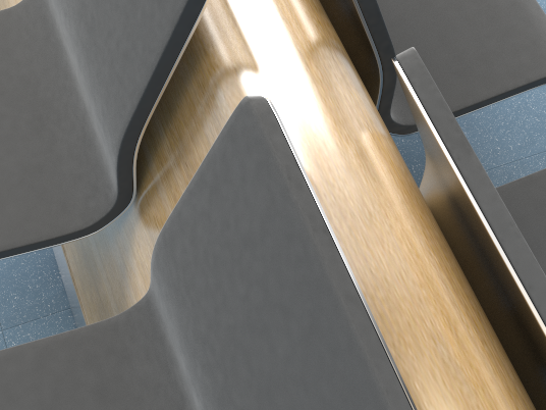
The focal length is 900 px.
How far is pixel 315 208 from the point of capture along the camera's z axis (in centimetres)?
94

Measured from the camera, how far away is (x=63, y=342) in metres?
1.37

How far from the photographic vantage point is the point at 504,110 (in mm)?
2103

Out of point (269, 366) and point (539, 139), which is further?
point (539, 139)

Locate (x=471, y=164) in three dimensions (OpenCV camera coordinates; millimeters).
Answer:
(211, -43, 973)

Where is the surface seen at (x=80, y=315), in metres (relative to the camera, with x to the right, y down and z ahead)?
(-0.38, 0.22, 1.76)

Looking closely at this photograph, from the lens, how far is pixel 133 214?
1470 mm

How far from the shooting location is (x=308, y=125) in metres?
1.11

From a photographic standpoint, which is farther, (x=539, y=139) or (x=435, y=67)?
(x=539, y=139)

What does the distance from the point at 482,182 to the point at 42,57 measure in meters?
0.94

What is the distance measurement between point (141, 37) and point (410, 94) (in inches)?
15.0

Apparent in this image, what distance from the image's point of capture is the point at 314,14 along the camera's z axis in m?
1.21

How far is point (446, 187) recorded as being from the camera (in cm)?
125

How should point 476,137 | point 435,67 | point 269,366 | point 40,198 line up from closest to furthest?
1. point 269,366
2. point 40,198
3. point 435,67
4. point 476,137

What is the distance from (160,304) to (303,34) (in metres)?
0.44

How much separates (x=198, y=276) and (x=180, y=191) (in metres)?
0.21

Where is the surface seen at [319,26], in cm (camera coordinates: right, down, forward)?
(6, -24, 120)

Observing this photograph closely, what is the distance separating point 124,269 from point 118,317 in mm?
152

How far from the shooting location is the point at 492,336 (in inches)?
40.7

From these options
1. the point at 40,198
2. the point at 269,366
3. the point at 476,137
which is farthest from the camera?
the point at 476,137

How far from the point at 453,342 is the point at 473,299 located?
3.2 inches

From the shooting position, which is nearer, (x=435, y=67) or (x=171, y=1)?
(x=171, y=1)

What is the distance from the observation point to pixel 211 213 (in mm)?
1084
